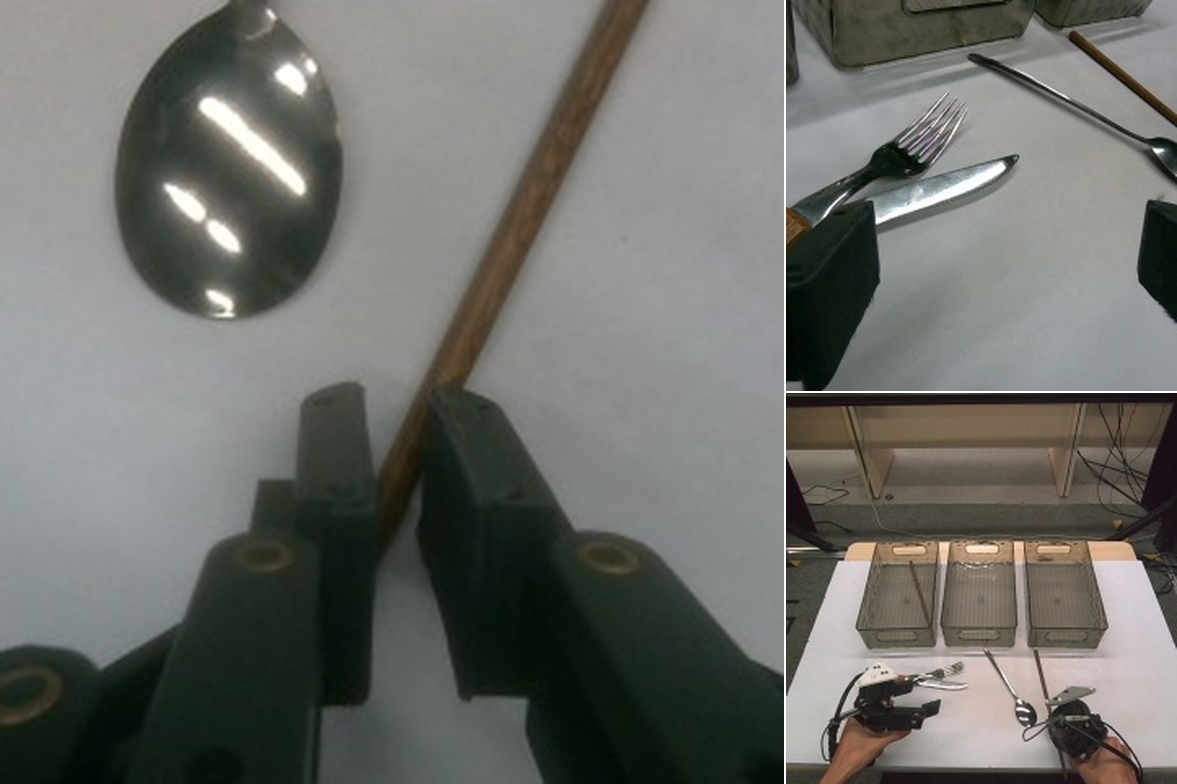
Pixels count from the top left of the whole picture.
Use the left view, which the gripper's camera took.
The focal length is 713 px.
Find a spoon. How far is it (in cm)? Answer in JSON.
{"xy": [229, 177], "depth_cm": 11.6}
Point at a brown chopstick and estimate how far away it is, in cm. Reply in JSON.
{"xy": [520, 211], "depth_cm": 11.9}
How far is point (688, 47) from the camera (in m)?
0.128
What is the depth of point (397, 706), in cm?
10.5
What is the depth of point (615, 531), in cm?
11.1
